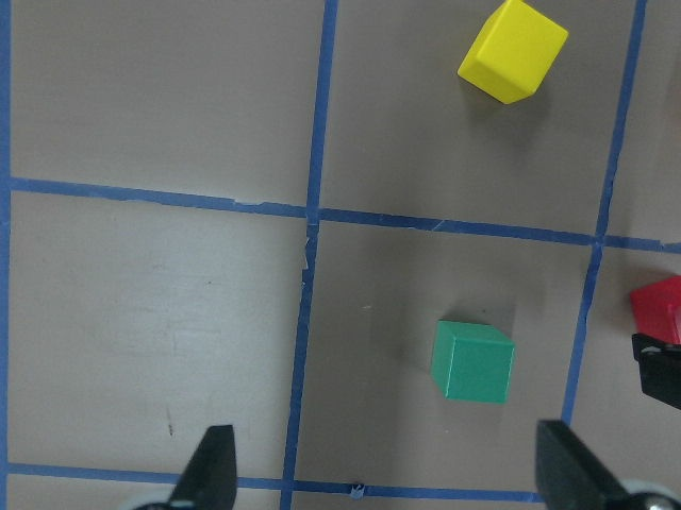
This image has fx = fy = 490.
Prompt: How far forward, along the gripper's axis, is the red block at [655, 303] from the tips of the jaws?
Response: 23.4 centimeters along the approach axis.

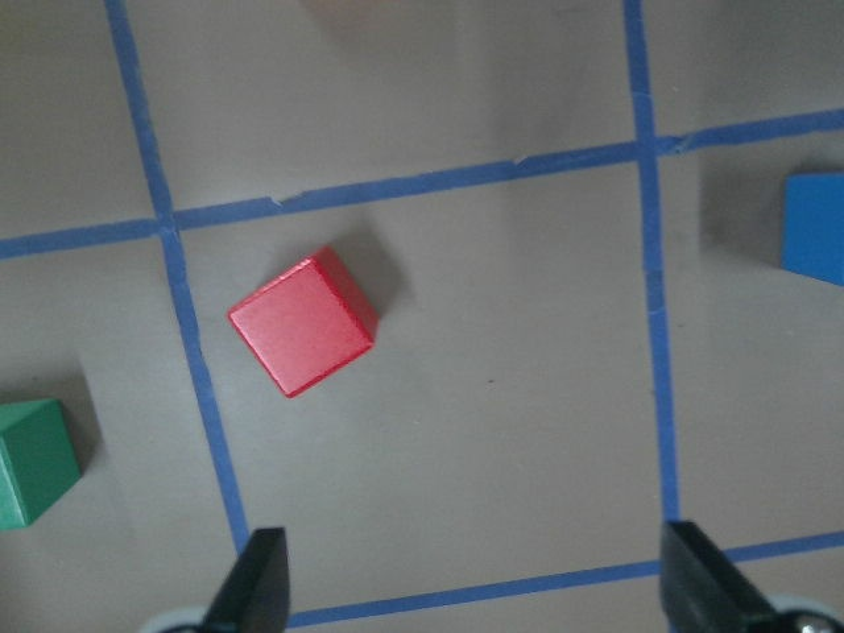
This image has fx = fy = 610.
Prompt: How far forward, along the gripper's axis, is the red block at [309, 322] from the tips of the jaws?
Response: 11.7 centimeters along the approach axis.

